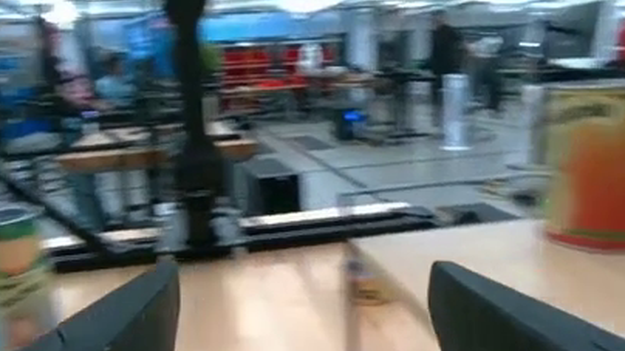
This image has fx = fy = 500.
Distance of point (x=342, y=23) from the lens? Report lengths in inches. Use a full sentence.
Point (x=342, y=23) has a depth from the camera of 226.2 in.
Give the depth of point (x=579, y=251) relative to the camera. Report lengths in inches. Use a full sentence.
Point (x=579, y=251) is at a depth of 12.5 in.
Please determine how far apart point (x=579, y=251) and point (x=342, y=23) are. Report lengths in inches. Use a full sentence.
The distance of point (x=579, y=251) from point (x=342, y=23) is about 224.5 in.
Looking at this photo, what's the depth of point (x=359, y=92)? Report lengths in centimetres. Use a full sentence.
Point (x=359, y=92) is at a depth of 595.2 cm.
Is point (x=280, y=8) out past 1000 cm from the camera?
Nope.
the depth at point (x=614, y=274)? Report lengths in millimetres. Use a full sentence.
The range from the camera to point (x=614, y=274) is 281 mm.
